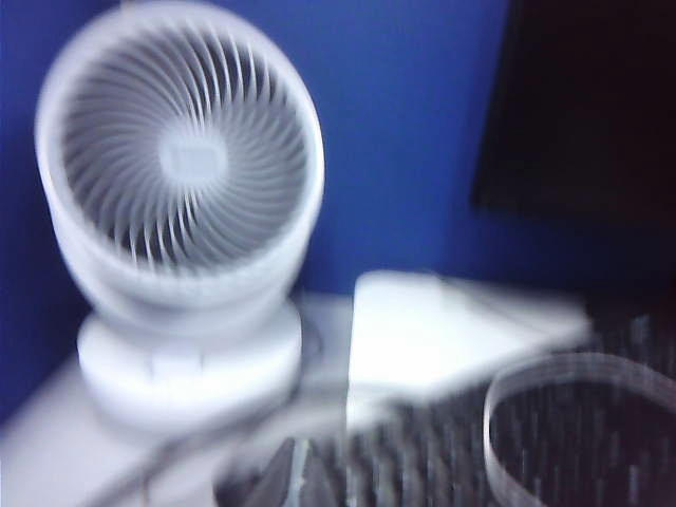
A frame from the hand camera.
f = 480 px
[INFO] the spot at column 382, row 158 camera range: 53.6 cm
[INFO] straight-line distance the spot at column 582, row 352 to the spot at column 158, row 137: 38.2 cm
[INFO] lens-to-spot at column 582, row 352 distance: 41.4 cm
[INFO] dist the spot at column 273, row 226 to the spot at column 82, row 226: 12.9 cm
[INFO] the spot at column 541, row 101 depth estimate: 38.7 cm
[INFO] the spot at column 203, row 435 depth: 36.8 cm
